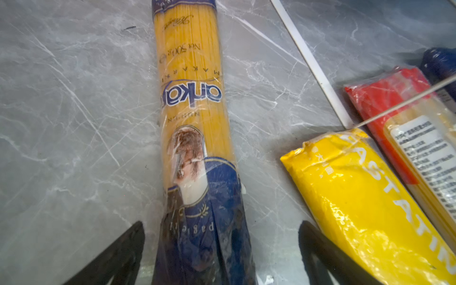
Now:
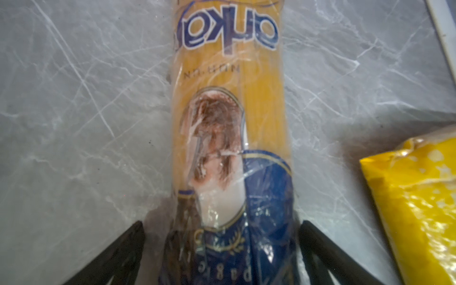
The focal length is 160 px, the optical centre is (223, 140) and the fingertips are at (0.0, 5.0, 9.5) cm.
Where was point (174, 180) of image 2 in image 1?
[165, 183]
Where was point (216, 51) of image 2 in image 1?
[185, 106]
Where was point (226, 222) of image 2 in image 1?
[197, 199]
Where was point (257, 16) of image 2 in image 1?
[207, 86]
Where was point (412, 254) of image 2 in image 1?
[317, 210]
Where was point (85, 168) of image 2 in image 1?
[97, 191]
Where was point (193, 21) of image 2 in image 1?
[172, 91]
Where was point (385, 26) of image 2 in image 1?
[289, 81]
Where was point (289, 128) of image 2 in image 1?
[239, 146]
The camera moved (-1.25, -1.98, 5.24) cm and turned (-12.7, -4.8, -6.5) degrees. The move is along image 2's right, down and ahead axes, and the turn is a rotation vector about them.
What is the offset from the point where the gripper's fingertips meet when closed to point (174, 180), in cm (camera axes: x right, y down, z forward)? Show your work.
Match in image 1: (165, 183)
Lens distortion: small
Without the rotation = (165, 183) rotated by (12.7, 4.8, 6.5) degrees = (179, 140)
Shift in y = 140 - 180 = -40 px
Pixels from centre = 140 - 140 = 0 px
Depth = (focal length × move down - pixels from centre × move ahead) / shift = (160 × (-1.98) - 0 × 5.24) / (-40) = (-316.8 - 0) / (-40) = -316.8 / (-40) = 7.9 cm
Right of the camera = (x - centre x) × depth / focal length = (174 - 223) × 7.9 / 160 = -2.4 cm
Down from the camera = (y - centre y) × depth / focal length = (180 - 140) × 7.9 / 160 = 2.0 cm
Offset = (right, down, depth) - fingertips = (-2.4, 2.0, 7.9) - (0.0, 5.0, 9.5) = (-2.4, -3.0, -1.6) cm
Would the fingertips close on that exact spot? no
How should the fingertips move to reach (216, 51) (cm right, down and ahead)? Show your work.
Match in image 1: (185, 106)
Lens distortion: small
Without the rotation = (185, 106) rotated by (12.7, 4.8, 6.5) degrees = (203, 64)
Shift in x = 203 - 216 = -13 px
Pixels from centre = 203 - 223 = -20 px
Depth = (focal length × move right - pixels from centre × move ahead) / shift = (160 × (-1.25) - (-20) × 5.24) / (-13) = (-200 - (-104.8)) / (-13) = -95.2 / (-13) = 7.3 cm
Right of the camera ≈ -0.3 cm
Down from the camera ≈ -3.8 cm
Offset = (right, down, depth) - fingertips = (-0.3, -3.8, 7.3) - (0.0, 5.0, 9.5) = (-0.3, -8.8, -2.2) cm
Would the fingertips close on that exact spot? no
